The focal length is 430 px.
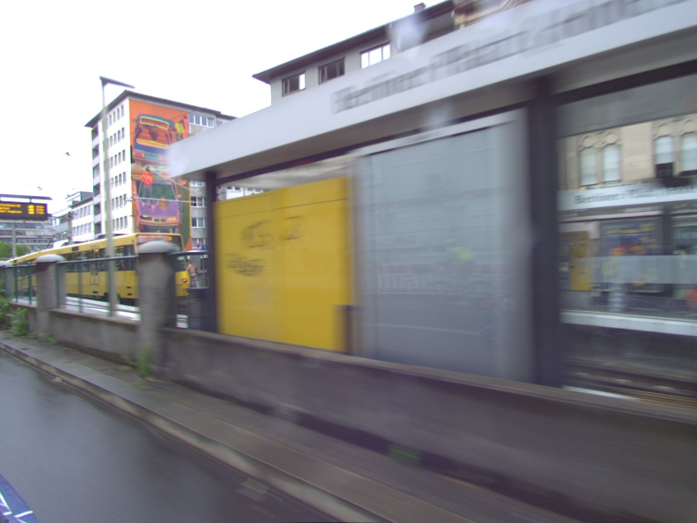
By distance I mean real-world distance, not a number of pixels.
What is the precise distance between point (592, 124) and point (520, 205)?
0.58 metres

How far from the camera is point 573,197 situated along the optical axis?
2.64m

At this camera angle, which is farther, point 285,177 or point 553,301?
point 285,177

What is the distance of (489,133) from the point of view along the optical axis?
2.95 metres

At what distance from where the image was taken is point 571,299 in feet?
8.85

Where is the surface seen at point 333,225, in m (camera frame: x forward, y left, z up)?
(3.96, 0.14, 0.32)

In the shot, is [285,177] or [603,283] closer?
[603,283]

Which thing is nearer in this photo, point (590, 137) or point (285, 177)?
point (590, 137)

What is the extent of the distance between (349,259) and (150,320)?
6.67 m

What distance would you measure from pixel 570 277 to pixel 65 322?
26.2ft

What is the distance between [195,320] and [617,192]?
16411mm

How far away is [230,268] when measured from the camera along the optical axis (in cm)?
499

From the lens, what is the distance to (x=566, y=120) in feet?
8.79

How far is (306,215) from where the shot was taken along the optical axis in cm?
418

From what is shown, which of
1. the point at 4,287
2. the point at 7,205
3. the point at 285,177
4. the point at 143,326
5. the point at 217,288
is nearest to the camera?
the point at 217,288

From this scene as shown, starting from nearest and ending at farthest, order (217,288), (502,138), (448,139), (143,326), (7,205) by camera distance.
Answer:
(502,138)
(448,139)
(217,288)
(143,326)
(7,205)

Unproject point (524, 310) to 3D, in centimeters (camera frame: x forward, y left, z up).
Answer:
(279, -111, -30)

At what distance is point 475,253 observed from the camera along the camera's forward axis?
3.06m

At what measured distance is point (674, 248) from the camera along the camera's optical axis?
2.41m

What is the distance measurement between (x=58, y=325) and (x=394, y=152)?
24.2 ft

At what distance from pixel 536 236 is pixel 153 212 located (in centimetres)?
5848

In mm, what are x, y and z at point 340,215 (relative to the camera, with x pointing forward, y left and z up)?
(3909, 72, 401)

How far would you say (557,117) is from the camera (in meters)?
2.69
